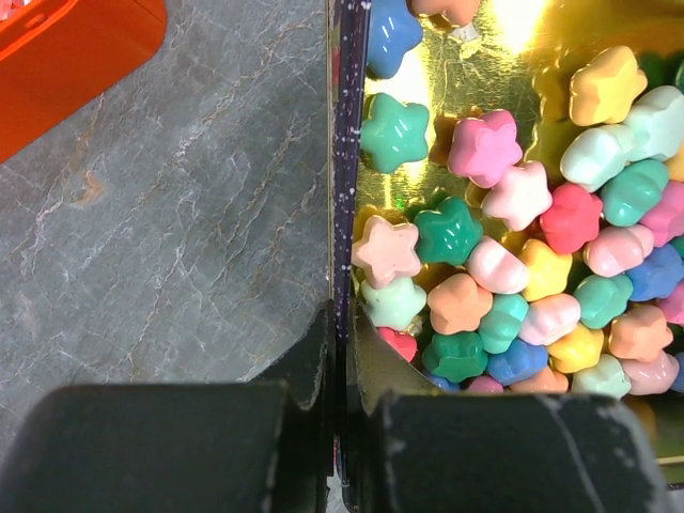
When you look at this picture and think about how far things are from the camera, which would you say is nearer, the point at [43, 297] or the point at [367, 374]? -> The point at [367, 374] is the nearer one.
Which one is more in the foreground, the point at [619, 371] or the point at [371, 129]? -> The closer one is the point at [371, 129].
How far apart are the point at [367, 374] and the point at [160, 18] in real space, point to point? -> They're about 0.189 m apart.
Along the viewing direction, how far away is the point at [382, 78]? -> That's 0.137 m.
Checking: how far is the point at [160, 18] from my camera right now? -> About 0.187 m from the camera.
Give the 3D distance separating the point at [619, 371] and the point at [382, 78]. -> About 0.150 m.
